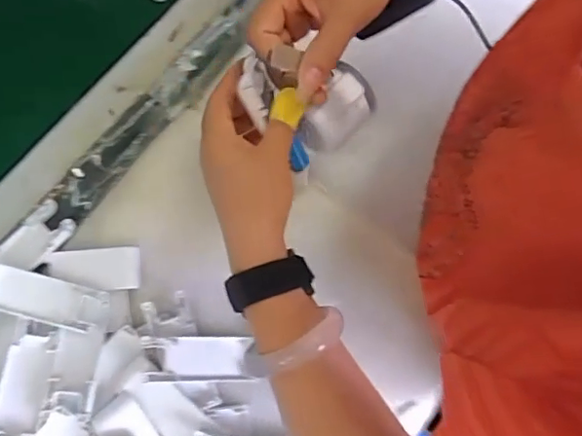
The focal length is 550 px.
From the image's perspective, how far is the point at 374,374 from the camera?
1.688 feet

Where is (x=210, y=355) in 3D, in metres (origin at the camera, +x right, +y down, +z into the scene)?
(-0.073, 0.121, 0.478)

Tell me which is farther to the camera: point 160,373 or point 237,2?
point 237,2

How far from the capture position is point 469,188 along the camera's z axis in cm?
31.3

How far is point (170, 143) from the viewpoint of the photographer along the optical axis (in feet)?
1.704

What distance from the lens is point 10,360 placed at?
17.08 inches

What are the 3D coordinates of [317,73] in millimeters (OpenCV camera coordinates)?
(15, -94, 355)

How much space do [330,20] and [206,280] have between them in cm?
25.5

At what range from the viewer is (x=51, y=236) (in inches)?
18.44

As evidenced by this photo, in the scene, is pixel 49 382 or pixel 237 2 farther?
pixel 237 2

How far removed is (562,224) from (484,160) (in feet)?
0.205

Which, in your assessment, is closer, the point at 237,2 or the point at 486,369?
the point at 486,369

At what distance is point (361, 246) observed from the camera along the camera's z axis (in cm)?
53.9

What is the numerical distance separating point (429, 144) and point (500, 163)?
298 mm

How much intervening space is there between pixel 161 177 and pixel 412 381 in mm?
296

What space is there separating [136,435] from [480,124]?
1.162 feet

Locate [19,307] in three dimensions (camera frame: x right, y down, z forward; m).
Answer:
(-0.237, 0.078, 0.449)

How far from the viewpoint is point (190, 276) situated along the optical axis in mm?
497

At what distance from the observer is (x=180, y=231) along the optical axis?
1.674ft

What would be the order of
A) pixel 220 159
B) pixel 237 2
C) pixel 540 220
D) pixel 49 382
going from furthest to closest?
pixel 237 2
pixel 49 382
pixel 220 159
pixel 540 220

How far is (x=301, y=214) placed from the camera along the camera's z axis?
543 millimetres

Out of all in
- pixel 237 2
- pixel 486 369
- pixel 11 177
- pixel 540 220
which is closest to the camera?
pixel 486 369

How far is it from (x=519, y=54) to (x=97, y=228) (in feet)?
1.197
